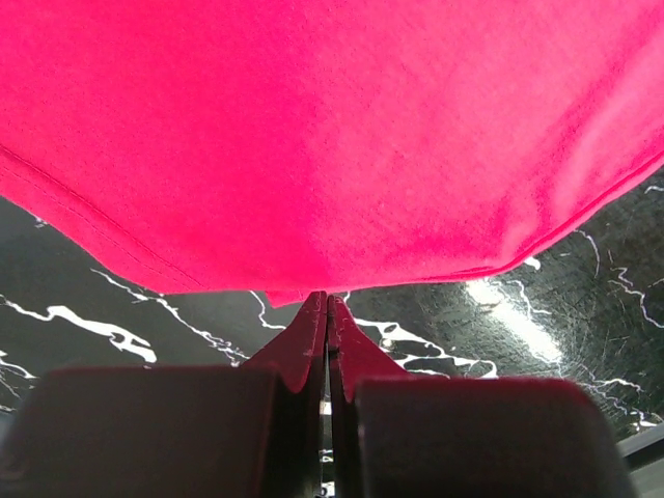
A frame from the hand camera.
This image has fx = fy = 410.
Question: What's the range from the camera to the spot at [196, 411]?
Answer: 3.7 centimetres

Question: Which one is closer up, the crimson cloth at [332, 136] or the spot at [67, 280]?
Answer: The crimson cloth at [332, 136]

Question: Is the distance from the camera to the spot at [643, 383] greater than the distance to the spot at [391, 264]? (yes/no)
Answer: Yes

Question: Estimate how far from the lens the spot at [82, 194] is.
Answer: 14.2 centimetres

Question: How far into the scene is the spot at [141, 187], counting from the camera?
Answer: 14.5 centimetres

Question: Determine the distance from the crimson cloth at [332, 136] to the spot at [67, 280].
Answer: 12.8 centimetres

